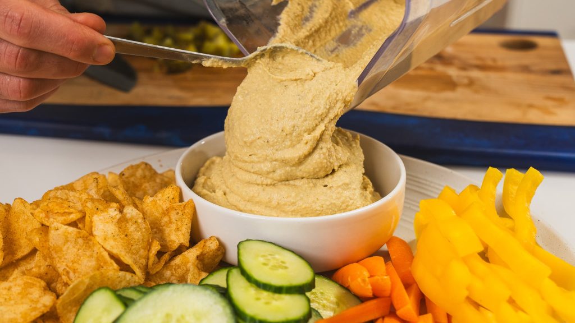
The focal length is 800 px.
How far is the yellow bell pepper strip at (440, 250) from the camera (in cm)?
45.7
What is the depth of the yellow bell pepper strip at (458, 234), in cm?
44.8
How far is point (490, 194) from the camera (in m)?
0.500
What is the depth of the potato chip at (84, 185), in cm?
53.1
